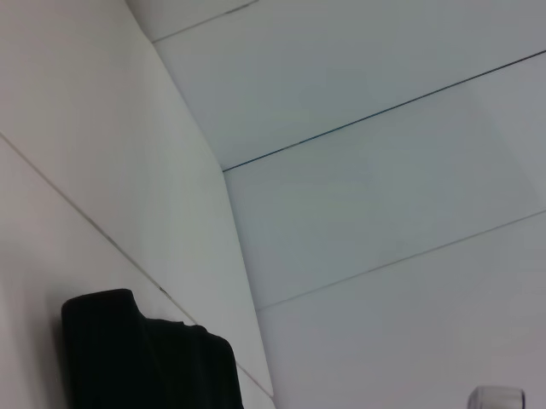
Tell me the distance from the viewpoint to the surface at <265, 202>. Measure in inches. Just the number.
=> 46.8
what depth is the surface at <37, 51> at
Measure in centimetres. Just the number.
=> 46.5
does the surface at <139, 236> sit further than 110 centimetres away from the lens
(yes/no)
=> No.
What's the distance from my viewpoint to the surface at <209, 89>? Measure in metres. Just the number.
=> 1.070
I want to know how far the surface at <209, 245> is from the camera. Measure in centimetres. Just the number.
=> 85.5
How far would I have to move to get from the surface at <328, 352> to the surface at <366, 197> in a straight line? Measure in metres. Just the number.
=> 0.343
